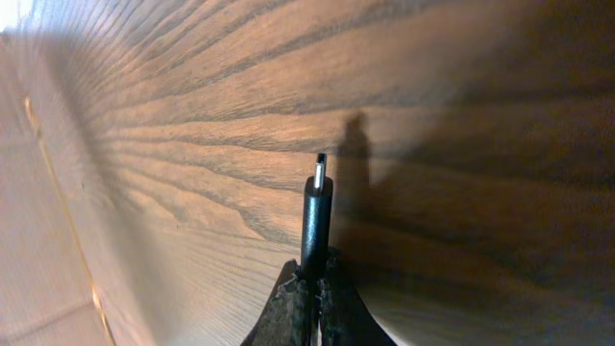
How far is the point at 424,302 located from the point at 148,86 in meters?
0.16

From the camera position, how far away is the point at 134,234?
10.86 inches

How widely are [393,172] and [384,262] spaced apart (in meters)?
0.03

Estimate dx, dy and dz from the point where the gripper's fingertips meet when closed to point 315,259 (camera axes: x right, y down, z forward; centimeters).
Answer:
(0.3, -1.2, -1.3)

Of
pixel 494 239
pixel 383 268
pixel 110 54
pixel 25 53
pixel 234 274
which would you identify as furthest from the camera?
pixel 25 53

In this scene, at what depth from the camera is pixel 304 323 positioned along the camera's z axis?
0.07m

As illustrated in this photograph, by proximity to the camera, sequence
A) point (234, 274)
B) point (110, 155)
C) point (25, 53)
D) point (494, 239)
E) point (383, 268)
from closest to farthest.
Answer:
point (494, 239)
point (383, 268)
point (234, 274)
point (110, 155)
point (25, 53)

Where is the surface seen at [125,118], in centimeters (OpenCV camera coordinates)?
(-11.7, -3.5, 20.3)

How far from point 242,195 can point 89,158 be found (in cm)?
29.3

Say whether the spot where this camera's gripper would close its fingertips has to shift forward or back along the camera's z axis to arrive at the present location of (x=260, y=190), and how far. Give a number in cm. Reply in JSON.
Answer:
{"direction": "forward", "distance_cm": 1.7}

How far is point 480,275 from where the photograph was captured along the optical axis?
6.3 cm

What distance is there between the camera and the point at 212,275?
167mm

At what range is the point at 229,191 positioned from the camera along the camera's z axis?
0.13 meters

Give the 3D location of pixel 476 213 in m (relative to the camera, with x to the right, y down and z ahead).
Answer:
(0.033, 0.008, 0.060)

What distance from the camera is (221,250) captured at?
0.493 ft

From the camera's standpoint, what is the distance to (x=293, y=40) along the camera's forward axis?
81mm

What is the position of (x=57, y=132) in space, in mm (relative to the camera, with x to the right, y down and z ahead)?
(-372, -59, 464)

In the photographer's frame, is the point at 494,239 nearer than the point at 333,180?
Yes

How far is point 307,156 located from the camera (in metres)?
0.09

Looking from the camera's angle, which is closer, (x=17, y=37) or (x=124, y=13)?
(x=124, y=13)

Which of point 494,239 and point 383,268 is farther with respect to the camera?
point 383,268

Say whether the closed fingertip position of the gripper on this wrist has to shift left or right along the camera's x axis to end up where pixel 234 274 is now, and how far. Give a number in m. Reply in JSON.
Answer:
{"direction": "left", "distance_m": 0.033}

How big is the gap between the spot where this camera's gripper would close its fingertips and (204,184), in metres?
0.07

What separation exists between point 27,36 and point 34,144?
35.7cm

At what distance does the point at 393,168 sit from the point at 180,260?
0.571 ft

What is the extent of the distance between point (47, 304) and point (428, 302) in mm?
883

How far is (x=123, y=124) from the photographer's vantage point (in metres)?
0.21
